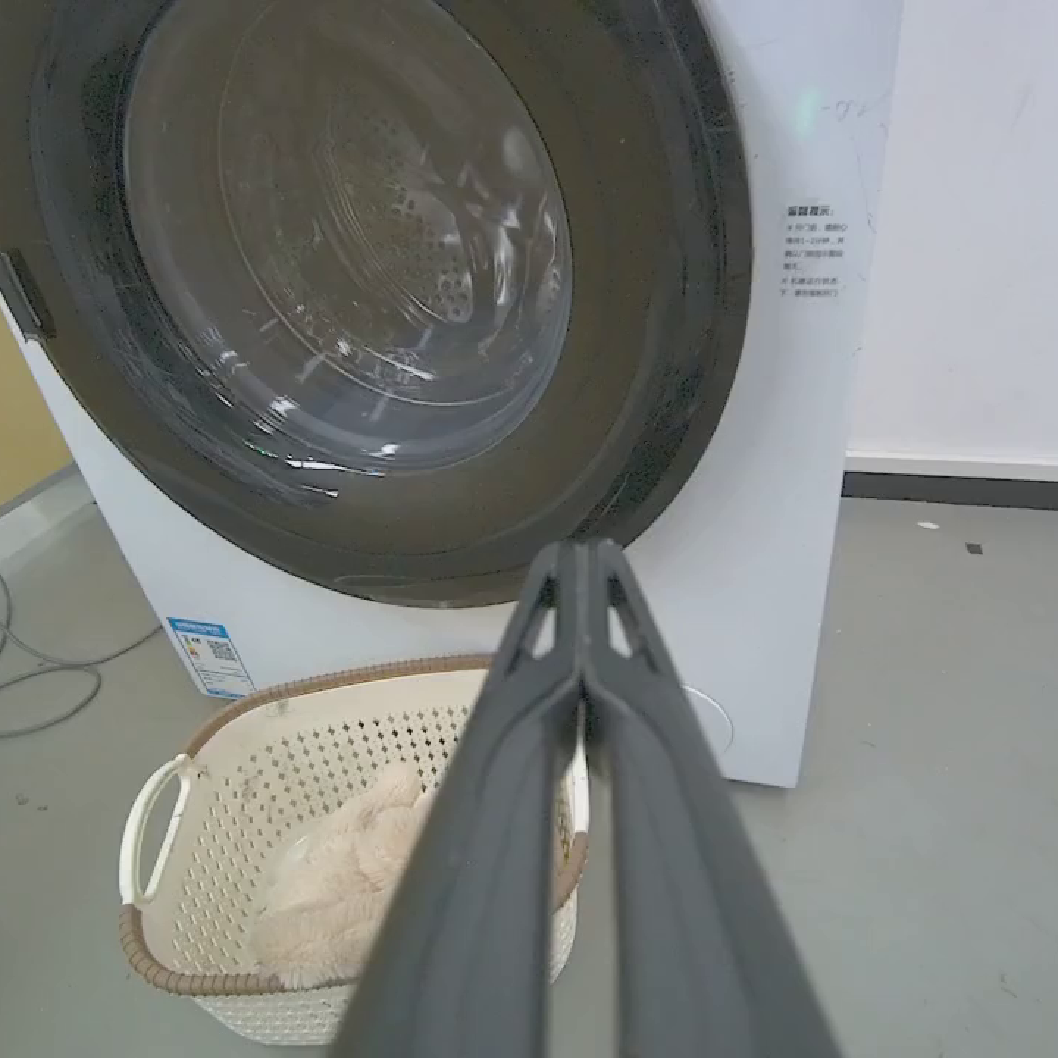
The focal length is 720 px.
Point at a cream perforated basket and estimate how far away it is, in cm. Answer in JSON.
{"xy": [287, 754], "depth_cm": 62.5}
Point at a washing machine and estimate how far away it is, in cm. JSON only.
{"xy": [425, 252], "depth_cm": 47.8}
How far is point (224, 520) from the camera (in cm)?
56.0
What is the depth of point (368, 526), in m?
0.534
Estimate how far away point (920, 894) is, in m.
0.569
